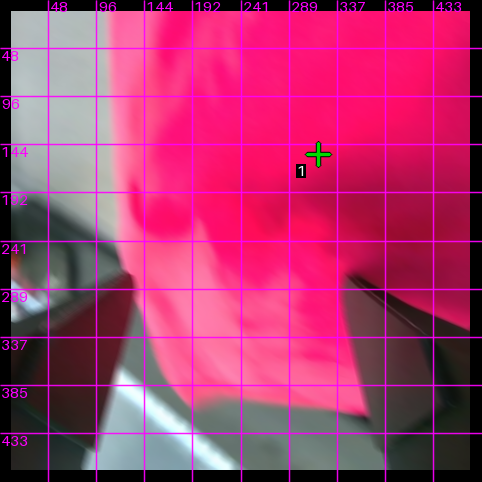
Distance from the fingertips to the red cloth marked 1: 6.0 cm.
